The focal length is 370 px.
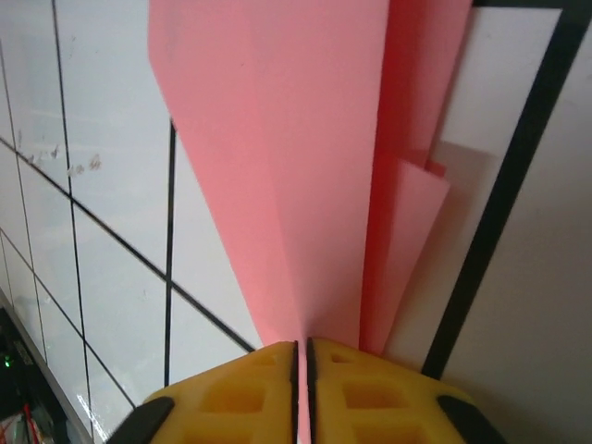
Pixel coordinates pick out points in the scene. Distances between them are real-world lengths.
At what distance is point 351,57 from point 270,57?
0.023 meters

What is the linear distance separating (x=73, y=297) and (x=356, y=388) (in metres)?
0.226

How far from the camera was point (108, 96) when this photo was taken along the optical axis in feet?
0.480

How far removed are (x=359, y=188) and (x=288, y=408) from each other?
0.043 meters

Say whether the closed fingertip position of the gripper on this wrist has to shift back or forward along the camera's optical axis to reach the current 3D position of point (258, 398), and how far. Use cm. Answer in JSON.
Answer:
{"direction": "back", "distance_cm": 2.1}

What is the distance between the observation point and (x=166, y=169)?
12.9cm

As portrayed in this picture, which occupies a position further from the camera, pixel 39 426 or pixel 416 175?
pixel 39 426

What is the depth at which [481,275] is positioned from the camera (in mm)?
66

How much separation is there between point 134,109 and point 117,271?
0.271 ft

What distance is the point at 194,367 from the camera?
144 millimetres

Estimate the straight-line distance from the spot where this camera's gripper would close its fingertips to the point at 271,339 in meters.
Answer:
0.016

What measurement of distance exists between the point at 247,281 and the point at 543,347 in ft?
0.245

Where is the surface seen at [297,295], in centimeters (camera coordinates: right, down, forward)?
(0.0, 1.8, 9.3)

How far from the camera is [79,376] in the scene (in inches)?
10.48

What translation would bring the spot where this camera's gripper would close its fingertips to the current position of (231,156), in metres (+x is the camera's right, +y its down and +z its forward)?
(-0.020, -0.054, 0.008)

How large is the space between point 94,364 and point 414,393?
23.5 cm

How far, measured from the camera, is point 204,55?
0.102 metres

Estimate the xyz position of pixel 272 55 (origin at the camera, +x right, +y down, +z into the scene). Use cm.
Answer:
(-0.5, -3.9, 8.4)

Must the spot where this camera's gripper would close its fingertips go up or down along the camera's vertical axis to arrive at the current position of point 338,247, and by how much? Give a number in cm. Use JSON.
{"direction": "up", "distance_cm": 3.0}

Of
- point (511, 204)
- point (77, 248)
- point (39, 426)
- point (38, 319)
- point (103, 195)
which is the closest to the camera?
point (511, 204)

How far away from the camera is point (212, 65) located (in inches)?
3.95

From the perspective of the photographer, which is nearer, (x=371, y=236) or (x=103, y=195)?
(x=371, y=236)

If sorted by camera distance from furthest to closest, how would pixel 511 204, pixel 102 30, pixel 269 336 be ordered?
pixel 102 30
pixel 269 336
pixel 511 204

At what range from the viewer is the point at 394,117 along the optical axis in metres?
0.068

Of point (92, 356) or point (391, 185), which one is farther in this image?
point (92, 356)

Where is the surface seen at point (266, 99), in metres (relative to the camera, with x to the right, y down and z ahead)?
(-0.007, -0.030, 0.088)

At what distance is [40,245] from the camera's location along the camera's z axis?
0.865 feet
